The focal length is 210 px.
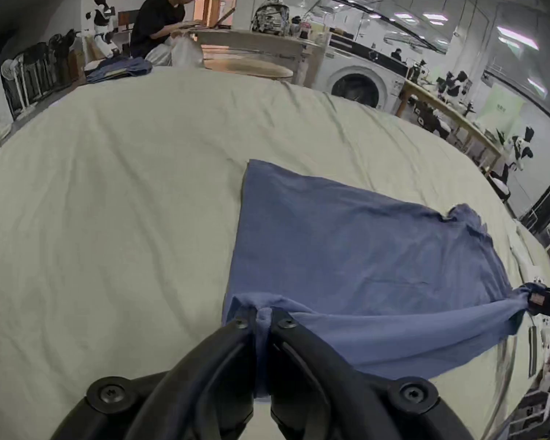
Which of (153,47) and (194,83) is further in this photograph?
(153,47)

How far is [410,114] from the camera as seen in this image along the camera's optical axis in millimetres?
3906

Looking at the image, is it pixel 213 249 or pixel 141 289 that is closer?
pixel 141 289

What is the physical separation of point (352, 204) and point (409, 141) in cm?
51.0

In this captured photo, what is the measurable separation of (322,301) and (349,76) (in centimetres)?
141.3

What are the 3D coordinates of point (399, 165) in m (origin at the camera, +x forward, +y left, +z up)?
(0.441, -0.305, 0.130)

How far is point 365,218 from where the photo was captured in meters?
0.291

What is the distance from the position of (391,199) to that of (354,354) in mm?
275

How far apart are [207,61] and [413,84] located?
4.928 feet

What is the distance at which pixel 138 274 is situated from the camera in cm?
17.3

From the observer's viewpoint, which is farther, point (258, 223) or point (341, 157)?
point (341, 157)

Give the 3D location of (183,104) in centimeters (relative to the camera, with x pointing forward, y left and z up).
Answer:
(39.7, 20.4, 26.4)

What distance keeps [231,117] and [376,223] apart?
1.127 ft

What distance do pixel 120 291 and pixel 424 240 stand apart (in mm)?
428

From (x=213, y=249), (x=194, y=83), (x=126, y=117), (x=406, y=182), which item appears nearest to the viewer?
(x=213, y=249)

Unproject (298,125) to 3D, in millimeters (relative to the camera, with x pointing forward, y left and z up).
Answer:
(436, -56, 211)

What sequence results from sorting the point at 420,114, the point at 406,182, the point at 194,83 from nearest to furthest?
the point at 406,182 < the point at 194,83 < the point at 420,114

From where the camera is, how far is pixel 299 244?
9.44 inches

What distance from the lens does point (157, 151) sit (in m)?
0.281

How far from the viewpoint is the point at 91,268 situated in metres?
0.157

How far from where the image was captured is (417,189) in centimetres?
39.6

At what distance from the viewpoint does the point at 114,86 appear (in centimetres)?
42.9

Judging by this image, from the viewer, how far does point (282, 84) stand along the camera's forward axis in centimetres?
65.9
